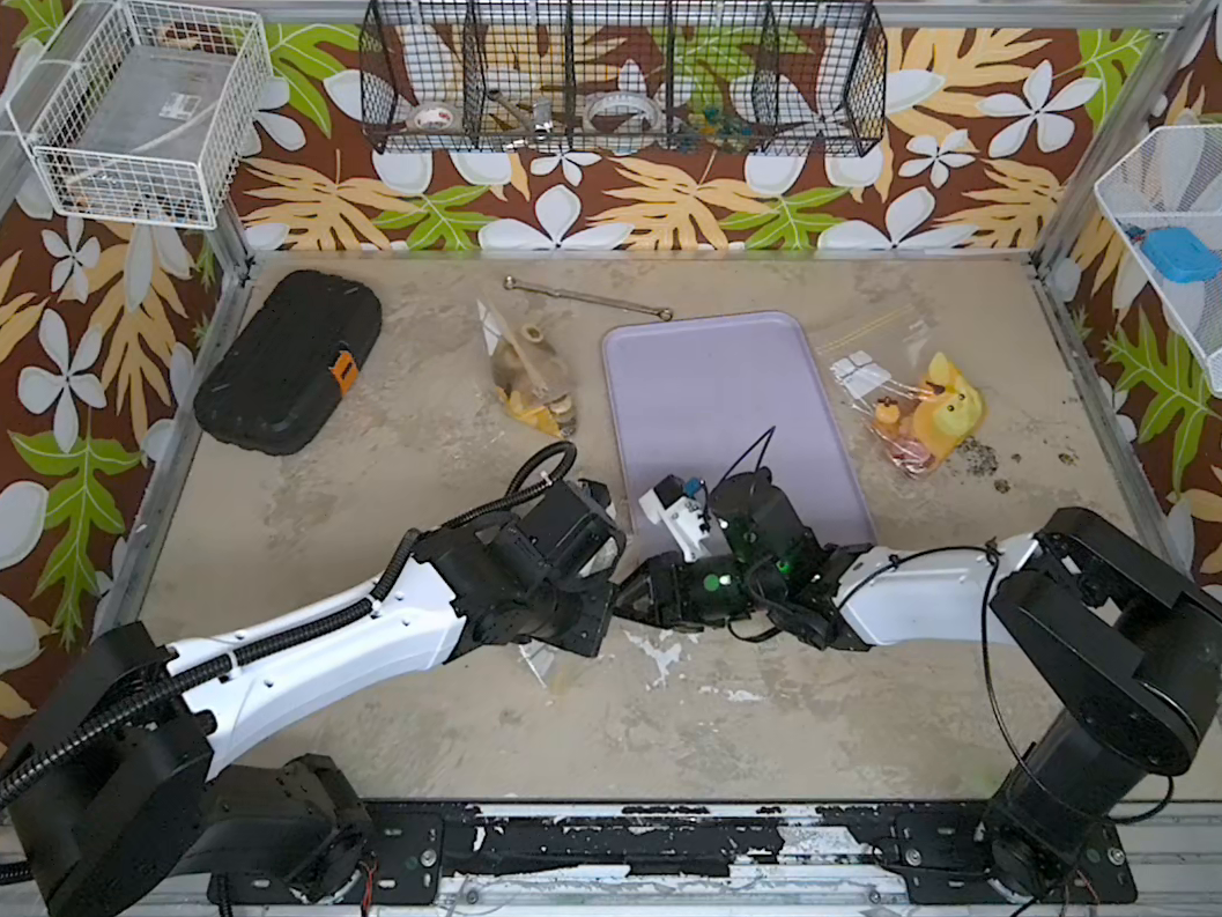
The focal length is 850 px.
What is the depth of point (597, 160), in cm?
114.7
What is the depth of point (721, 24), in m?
0.95
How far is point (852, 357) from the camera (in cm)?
103.0
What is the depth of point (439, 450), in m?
1.03
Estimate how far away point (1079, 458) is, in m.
1.02
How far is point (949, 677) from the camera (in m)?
0.86
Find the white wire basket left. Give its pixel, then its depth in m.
(145, 110), 0.871 m
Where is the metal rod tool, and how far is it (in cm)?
(512, 282), 120.0 cm
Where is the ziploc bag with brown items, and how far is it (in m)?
(530, 374), 0.919 m
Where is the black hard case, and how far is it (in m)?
(301, 349), 1.048 m
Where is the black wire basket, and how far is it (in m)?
(575, 60), 0.990 m
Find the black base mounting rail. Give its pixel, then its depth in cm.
(368, 845), 76.5 cm
